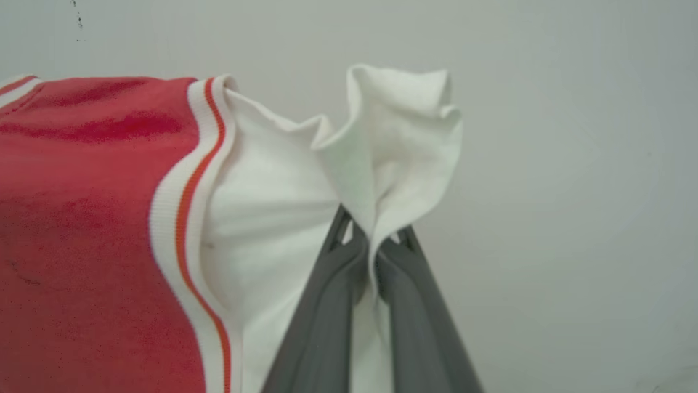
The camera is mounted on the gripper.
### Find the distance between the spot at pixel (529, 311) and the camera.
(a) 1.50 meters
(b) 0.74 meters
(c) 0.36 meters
c

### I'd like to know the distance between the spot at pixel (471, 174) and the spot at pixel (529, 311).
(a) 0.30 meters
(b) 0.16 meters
b

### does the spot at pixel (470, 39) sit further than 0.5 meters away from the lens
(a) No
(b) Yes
a

